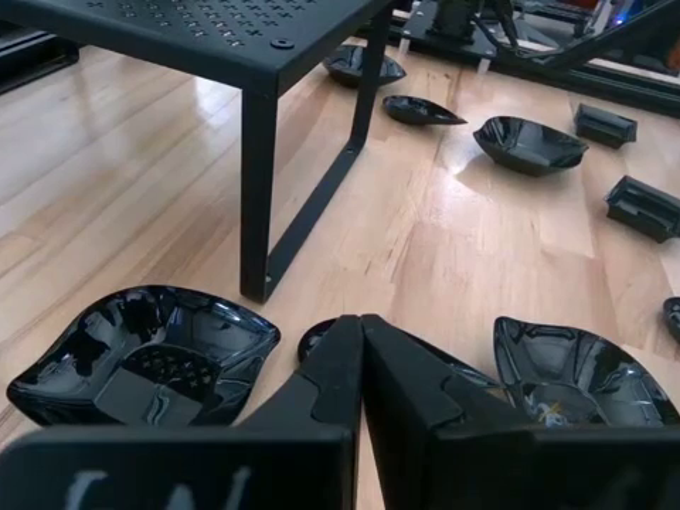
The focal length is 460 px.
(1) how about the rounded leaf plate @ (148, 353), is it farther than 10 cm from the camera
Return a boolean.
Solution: True
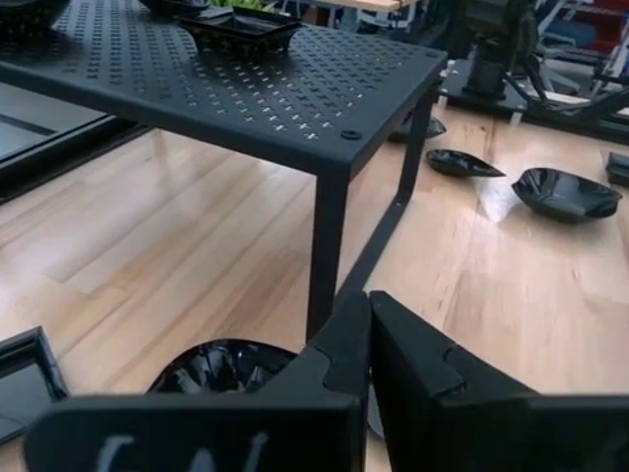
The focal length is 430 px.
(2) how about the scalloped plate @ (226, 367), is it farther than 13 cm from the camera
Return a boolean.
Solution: True
